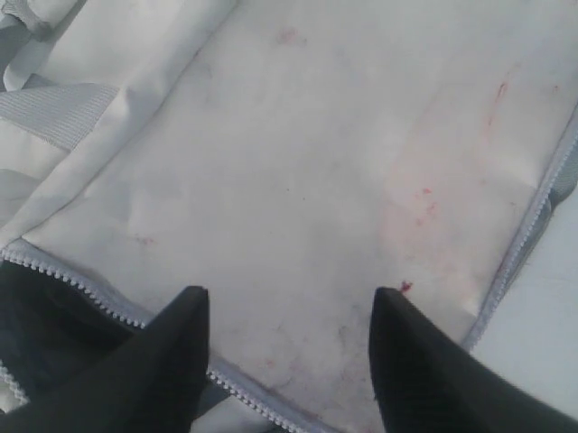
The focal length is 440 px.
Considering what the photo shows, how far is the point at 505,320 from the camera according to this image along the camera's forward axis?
0.356 metres

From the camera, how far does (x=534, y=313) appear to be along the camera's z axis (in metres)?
0.360

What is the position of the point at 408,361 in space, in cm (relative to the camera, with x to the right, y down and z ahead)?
(2.5, 3.3, 9.1)

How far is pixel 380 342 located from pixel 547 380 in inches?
12.98

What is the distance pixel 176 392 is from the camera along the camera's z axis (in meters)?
0.087

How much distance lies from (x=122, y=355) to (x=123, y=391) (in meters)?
0.012

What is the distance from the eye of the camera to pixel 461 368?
80mm

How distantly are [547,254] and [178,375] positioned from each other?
364 millimetres

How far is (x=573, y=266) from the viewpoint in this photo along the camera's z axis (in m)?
0.369

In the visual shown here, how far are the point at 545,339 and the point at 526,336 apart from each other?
0.017 metres

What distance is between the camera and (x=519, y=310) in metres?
0.358

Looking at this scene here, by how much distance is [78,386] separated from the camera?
0.070m

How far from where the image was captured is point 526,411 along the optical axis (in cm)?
6.7

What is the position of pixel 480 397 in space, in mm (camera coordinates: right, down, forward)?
(31, 32, 71)

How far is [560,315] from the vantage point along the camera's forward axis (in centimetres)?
36.4

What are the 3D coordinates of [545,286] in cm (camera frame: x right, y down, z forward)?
(20.9, 7.3, 36.3)
